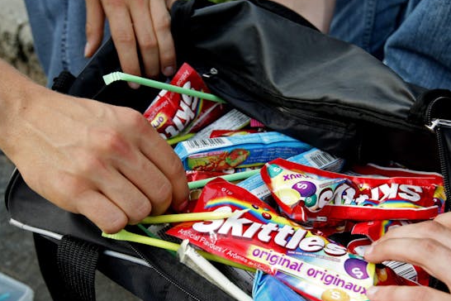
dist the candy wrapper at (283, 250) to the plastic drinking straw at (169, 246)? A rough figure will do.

75 millimetres.

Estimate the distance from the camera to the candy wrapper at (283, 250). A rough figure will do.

555 millimetres.

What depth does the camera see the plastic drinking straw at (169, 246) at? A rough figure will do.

564 millimetres.

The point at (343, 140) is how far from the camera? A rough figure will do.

618 millimetres.

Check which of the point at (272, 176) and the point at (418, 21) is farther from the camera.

The point at (418, 21).

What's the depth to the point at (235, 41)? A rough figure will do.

647 millimetres.

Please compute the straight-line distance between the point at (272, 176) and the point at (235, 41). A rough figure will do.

115 millimetres.

